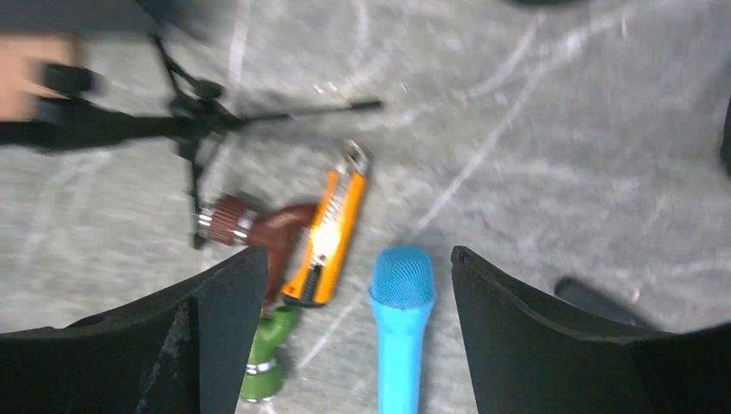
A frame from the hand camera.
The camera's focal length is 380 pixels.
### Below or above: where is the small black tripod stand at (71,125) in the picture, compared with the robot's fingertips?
Above

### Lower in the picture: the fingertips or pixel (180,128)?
The fingertips

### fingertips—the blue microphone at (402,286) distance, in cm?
11.9 cm

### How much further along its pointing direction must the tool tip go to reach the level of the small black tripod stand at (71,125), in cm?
4.0 cm

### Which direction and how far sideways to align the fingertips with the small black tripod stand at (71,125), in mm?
Left by 118 mm

